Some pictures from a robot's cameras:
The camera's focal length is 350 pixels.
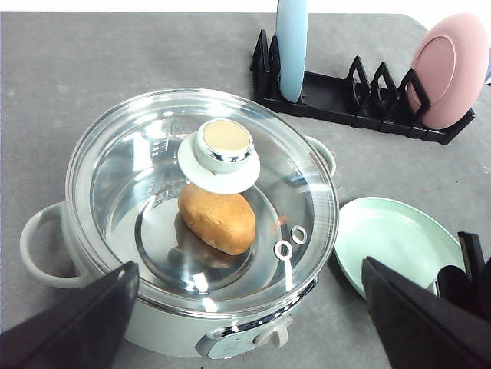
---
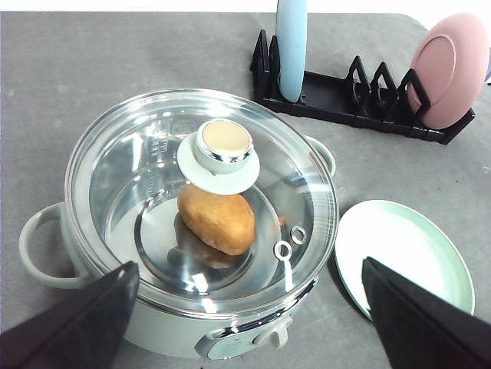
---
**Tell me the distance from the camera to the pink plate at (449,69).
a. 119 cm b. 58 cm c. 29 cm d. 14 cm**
b

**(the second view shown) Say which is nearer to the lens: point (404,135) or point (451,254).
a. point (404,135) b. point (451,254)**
b

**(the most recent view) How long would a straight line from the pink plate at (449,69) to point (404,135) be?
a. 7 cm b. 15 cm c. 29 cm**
b

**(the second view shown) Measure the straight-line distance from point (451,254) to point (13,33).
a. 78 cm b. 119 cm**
a

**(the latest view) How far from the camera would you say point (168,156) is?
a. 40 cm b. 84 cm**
a

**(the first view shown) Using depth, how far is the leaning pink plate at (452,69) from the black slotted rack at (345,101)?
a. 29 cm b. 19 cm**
b

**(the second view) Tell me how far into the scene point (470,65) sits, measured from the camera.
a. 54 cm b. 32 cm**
a

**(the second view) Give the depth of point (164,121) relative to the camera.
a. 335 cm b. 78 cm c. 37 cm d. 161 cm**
c

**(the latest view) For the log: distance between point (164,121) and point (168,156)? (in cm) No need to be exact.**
4 cm

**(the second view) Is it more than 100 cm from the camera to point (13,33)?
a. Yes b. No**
b

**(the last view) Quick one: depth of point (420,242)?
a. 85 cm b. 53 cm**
b

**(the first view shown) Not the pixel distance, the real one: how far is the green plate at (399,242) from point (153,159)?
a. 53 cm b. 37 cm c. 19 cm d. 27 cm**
b

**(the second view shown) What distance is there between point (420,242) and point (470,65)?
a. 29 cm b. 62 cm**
a

